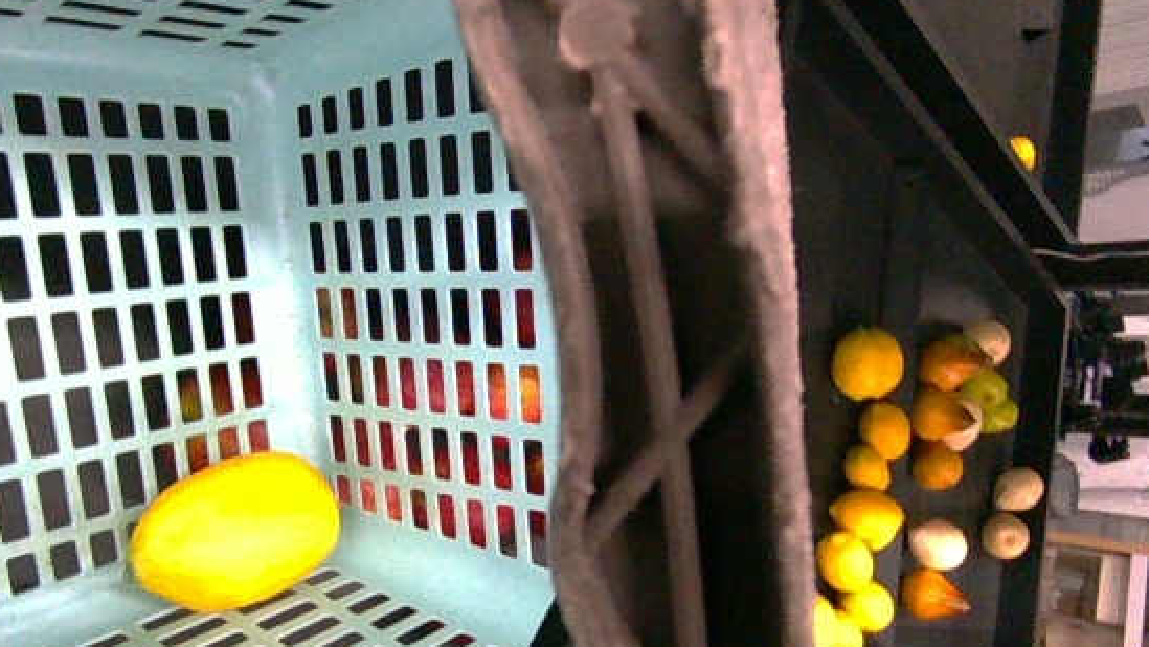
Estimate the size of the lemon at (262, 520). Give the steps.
Physical span ≈ 7.9 cm
Opposite edges: (138, 583), (331, 486)
Span in pixels = √((331 − 138)² + (583 − 486)²) = 216 px
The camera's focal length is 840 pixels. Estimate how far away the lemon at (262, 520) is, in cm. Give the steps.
Distance = focal length × physical span ÷ span in pixels = 840 × 7.9 ÷ 216 = 30.7 cm
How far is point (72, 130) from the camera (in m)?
0.278
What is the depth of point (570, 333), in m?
0.071
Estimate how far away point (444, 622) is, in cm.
31.3
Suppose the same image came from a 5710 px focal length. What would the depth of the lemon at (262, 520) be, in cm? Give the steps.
Distance = focal length × physical span ÷ span in pixels = 5710 × 7.9 ÷ 216 = 208.8 cm
